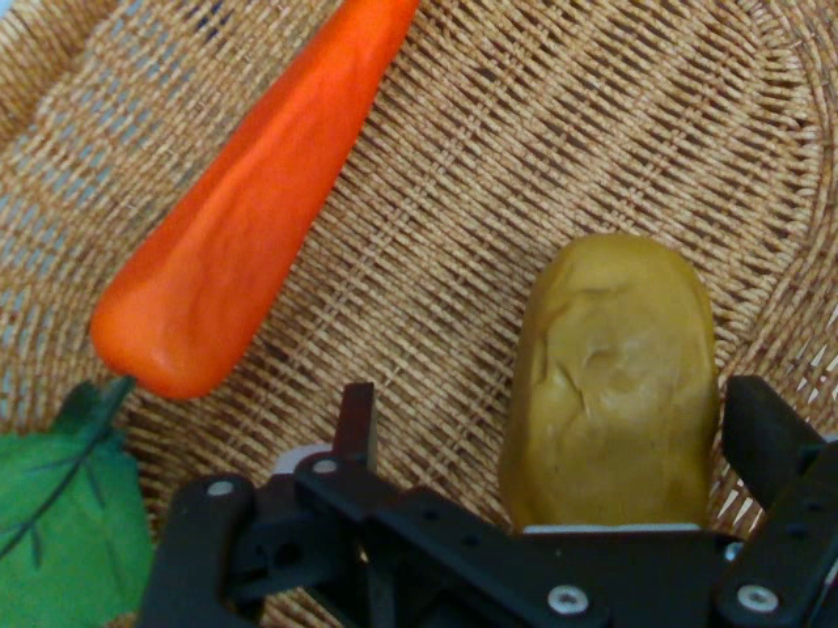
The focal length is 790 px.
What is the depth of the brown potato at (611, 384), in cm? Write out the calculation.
True size: about 5.0 cm
Endpoints: (514, 376), (718, 394)
Size in pixels = sqrt((718 - 514)^2 + (394 - 376)^2) = 205 px
Distance = focal length * true size / size in pixels = 790 * 5.0 / 205 = 19.3 cm
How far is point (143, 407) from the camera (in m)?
0.255
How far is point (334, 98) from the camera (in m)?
0.249
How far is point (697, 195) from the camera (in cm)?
26.0
